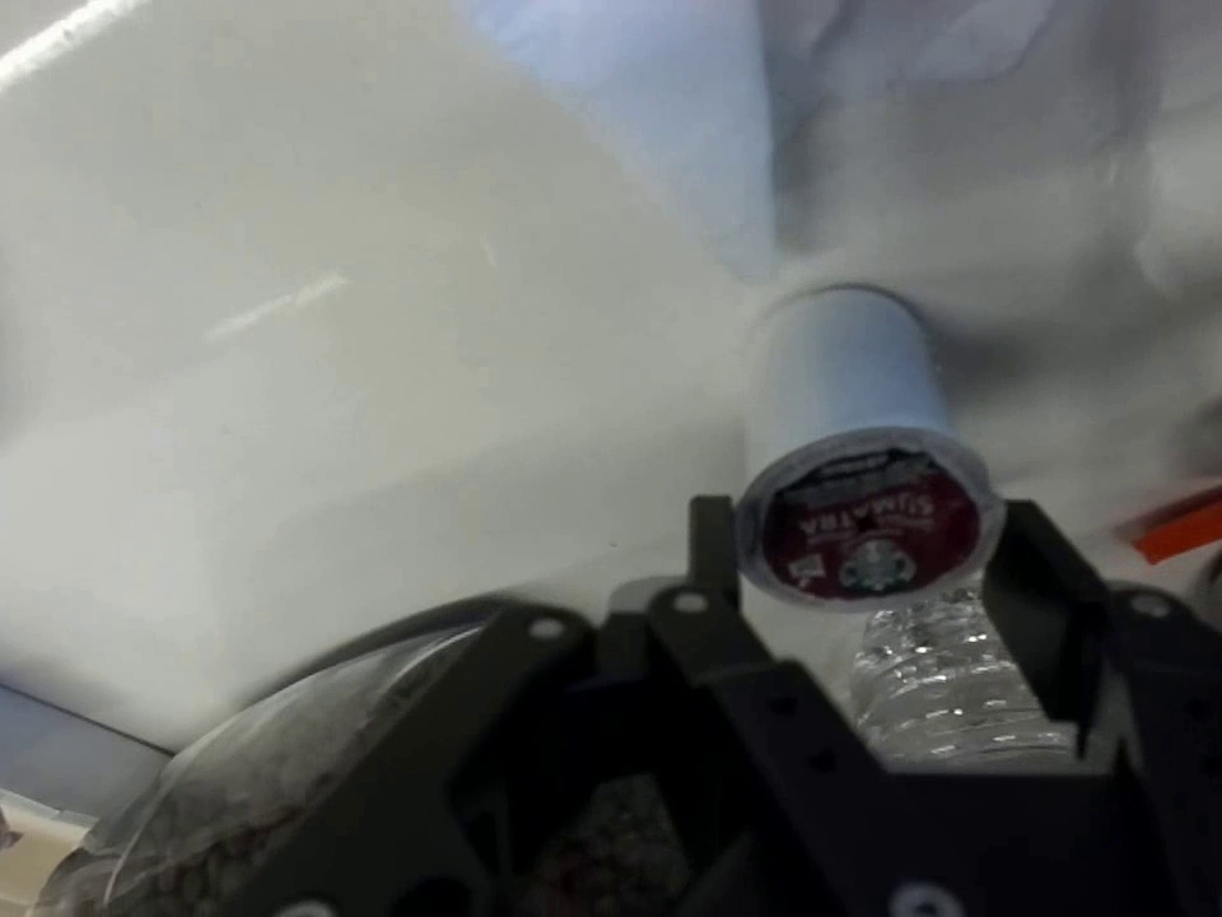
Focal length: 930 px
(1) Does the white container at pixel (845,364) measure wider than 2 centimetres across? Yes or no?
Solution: yes
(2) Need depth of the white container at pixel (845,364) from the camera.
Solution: 16 centimetres
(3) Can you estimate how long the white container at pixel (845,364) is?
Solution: 6 centimetres
